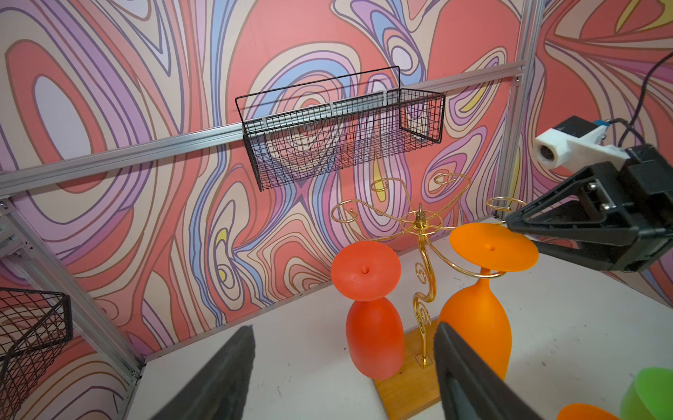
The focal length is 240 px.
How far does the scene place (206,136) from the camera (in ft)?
1.576

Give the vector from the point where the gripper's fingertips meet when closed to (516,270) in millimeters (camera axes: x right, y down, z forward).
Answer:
(158, 2, 111)

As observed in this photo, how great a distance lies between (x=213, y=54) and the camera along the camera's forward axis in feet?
1.483

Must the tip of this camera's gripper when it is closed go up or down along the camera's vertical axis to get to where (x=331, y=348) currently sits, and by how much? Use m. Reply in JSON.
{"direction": "down", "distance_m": 0.254}

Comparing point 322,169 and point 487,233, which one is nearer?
point 487,233

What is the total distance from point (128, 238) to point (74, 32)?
0.354m

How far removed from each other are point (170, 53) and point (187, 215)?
304mm

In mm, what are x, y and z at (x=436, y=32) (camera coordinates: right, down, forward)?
(247, -406, 585)

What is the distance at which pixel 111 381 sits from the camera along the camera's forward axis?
537 millimetres

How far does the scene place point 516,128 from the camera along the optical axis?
0.740m

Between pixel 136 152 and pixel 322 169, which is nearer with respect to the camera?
pixel 136 152

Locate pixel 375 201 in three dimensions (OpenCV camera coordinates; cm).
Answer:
(11.5, -1.3, 70.6)

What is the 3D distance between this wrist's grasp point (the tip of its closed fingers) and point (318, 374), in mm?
487

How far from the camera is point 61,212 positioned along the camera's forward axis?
1.469 ft

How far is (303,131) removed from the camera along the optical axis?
0.557 m

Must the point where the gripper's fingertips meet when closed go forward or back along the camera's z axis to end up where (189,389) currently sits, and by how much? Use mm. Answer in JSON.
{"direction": "back", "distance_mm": 30}

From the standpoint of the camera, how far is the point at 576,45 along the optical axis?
1.849 feet

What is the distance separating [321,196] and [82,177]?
1.565 ft

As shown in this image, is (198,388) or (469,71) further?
(469,71)

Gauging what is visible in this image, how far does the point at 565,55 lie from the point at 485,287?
683 mm

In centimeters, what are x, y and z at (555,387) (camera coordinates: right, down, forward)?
(38.3, 29.9, 41.1)

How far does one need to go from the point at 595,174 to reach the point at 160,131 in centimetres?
64.4

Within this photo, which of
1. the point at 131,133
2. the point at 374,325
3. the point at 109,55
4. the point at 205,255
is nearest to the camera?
the point at 374,325

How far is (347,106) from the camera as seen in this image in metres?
0.530

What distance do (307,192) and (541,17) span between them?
0.748 m

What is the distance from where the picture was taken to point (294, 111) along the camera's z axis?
49.0 centimetres

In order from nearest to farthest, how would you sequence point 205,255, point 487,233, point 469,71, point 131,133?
point 487,233 → point 131,133 → point 205,255 → point 469,71
